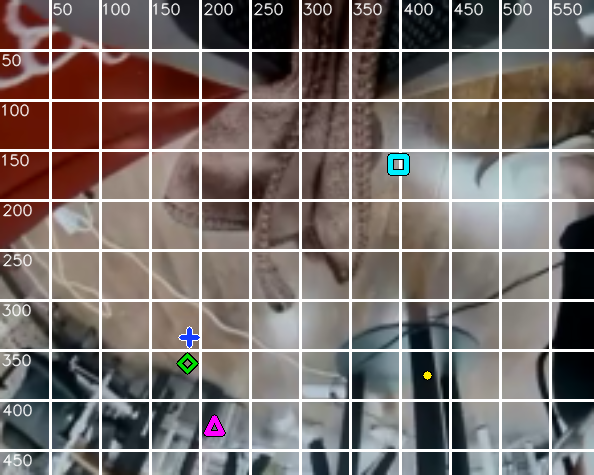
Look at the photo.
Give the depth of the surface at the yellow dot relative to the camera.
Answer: 60.6 cm
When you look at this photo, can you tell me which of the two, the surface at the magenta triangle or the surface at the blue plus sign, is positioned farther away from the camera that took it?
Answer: The surface at the magenta triangle
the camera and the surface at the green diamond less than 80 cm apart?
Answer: No
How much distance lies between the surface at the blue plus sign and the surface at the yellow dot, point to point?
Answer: 95.2 cm
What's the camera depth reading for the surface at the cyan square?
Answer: 45.4 cm
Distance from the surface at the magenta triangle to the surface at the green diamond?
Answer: 45.4 cm
